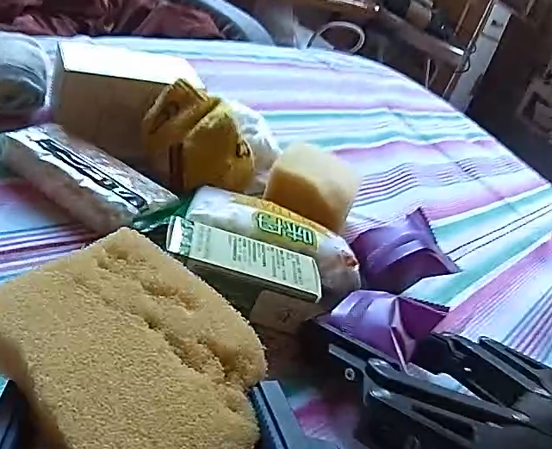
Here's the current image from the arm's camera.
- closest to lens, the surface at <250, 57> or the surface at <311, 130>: the surface at <311, 130>
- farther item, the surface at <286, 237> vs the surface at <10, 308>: the surface at <286, 237>
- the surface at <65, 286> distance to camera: 11.3 cm
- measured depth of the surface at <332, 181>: 32.9 cm
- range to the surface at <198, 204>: 26.8 cm
